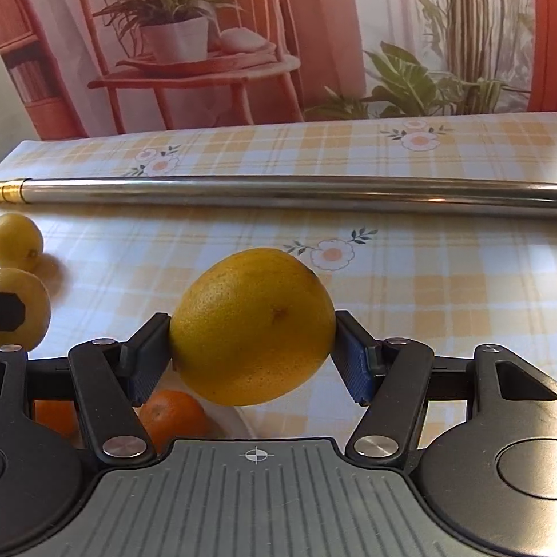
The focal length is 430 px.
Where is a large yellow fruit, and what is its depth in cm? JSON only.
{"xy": [253, 328], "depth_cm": 11.4}
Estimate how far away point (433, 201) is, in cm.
29.4
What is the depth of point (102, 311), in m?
0.312
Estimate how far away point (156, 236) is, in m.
0.365
